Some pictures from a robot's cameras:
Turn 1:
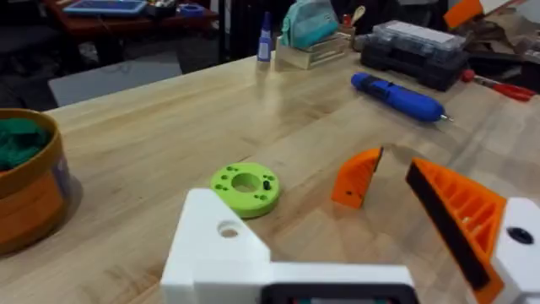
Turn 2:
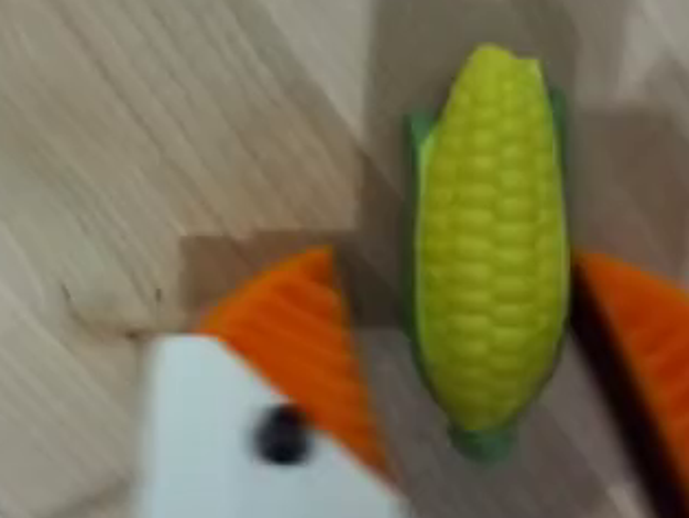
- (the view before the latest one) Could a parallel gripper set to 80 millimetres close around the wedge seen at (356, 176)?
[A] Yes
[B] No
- [A]
